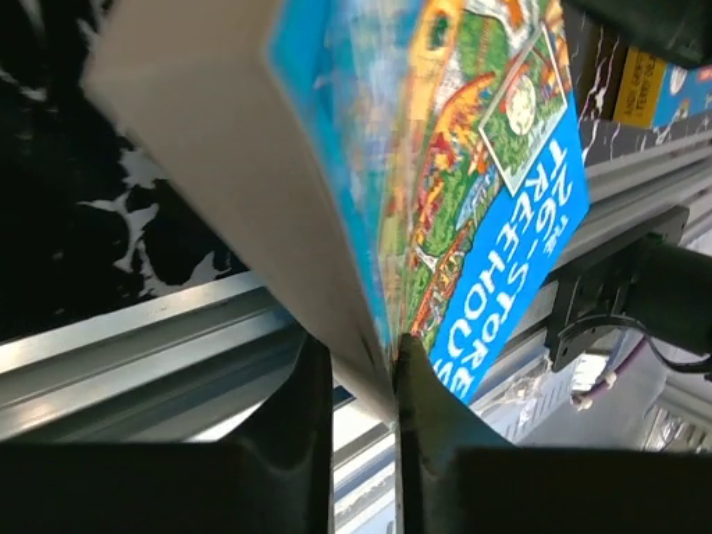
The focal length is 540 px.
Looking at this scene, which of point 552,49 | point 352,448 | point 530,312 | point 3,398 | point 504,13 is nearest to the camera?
point 3,398

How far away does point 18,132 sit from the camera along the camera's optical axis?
3.77 inches

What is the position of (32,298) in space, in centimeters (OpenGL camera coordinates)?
(-6.2, -0.6, -10.6)

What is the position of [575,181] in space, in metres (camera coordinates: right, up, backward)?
(0.081, 0.032, -0.198)

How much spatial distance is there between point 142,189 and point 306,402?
5.6 cm

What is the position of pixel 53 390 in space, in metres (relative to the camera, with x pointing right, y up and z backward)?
(-0.063, -0.026, -0.115)

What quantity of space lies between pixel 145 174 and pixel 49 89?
0.023m

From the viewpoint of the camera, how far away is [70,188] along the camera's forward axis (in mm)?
105

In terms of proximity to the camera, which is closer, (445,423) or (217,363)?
(445,423)

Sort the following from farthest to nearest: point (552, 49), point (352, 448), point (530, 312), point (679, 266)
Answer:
point (679, 266), point (530, 312), point (352, 448), point (552, 49)

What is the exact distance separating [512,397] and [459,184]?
183 mm

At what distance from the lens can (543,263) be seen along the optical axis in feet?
0.651

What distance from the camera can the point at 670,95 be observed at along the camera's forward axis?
10.25 inches

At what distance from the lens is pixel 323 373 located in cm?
11.3

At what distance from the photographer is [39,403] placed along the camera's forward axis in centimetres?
11.4

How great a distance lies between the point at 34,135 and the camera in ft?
0.319

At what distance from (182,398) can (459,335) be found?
0.084m

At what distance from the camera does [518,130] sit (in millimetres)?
160

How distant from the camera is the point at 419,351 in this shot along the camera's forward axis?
0.426 feet

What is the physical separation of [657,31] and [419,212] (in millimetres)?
103

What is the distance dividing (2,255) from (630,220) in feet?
1.147

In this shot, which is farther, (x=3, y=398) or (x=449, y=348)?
(x=449, y=348)

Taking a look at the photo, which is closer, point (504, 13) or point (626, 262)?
point (504, 13)
